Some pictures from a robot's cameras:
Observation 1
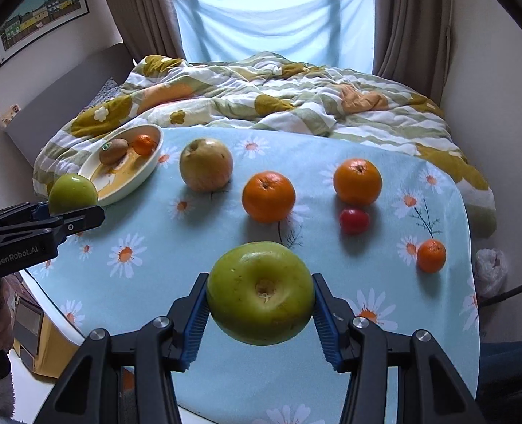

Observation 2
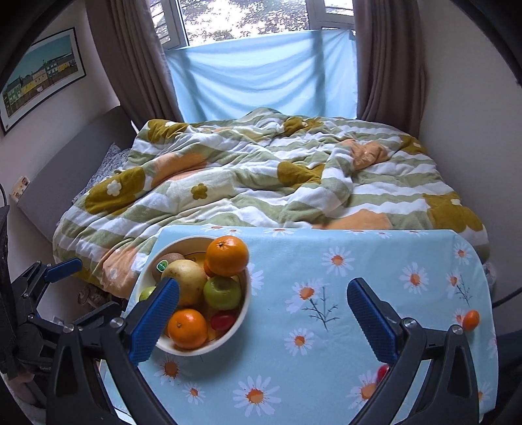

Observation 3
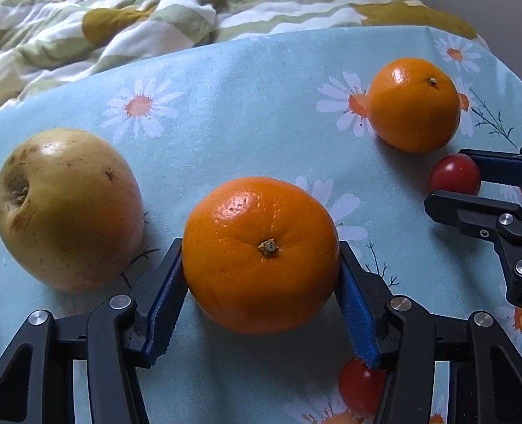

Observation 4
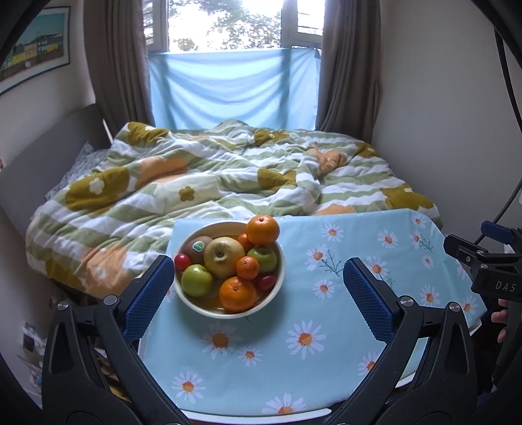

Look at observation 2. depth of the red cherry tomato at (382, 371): 17.0 centimetres
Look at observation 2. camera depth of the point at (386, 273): 27.2 centimetres
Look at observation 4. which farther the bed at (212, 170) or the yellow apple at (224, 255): the bed
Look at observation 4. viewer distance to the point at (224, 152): 97.9 centimetres
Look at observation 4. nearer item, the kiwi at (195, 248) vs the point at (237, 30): the kiwi at (195, 248)
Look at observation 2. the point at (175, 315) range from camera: 23.3 centimetres
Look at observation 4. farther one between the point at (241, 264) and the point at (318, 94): the point at (318, 94)
